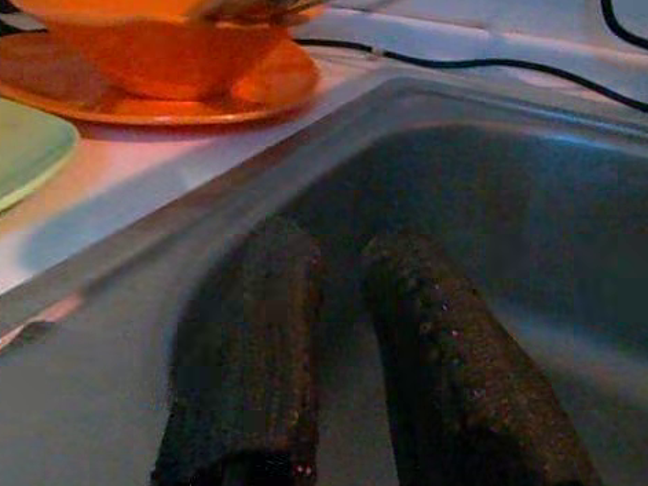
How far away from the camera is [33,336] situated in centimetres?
16.2

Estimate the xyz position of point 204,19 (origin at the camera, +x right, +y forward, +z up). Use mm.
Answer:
(-62, 274, 114)

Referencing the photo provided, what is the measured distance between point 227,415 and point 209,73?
0.296 metres

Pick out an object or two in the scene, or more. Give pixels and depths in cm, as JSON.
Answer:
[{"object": "orange plate", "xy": [77, 90], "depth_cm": 33.8}]

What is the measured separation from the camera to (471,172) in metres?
0.377

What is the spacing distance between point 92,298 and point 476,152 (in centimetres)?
27.6

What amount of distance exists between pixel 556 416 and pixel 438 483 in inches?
0.62

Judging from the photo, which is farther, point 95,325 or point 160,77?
point 160,77

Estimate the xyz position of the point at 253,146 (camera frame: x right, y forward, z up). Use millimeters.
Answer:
(-39, 302, 53)

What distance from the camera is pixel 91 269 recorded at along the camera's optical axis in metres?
0.192

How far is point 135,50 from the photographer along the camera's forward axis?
289 millimetres

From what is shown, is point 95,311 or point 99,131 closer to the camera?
point 95,311

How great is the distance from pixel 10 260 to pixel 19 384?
6.6 centimetres

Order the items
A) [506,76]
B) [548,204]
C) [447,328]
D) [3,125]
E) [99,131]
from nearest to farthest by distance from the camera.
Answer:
[447,328] < [3,125] < [99,131] < [548,204] < [506,76]

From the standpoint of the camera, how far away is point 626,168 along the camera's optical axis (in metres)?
0.356

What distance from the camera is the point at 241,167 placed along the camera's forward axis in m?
0.276

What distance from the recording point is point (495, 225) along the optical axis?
0.391 meters

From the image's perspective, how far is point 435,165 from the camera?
36.9cm
